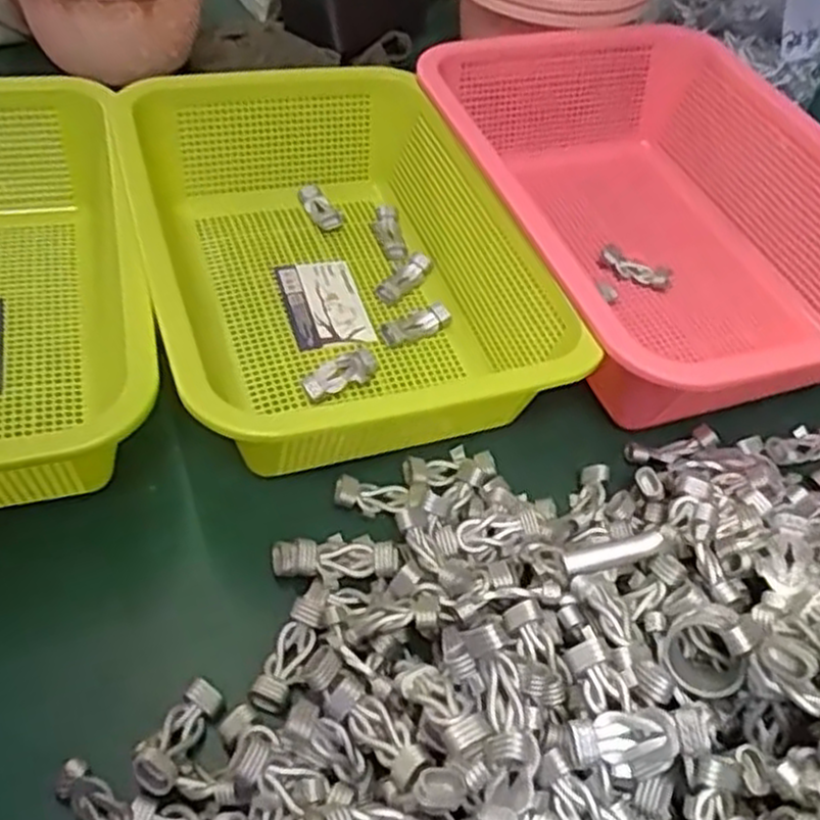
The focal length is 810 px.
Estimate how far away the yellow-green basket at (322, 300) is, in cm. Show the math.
Edges: (174, 388), (570, 302)
Actual span ≈ 21.8 cm
Apparent span = sqrt((570 - 174)^2 + (388 - 302)^2) = 405 px
Distance from the camera = focal length * actual span / apparent span = 810 * 21.8 / 405 = 43.6 cm
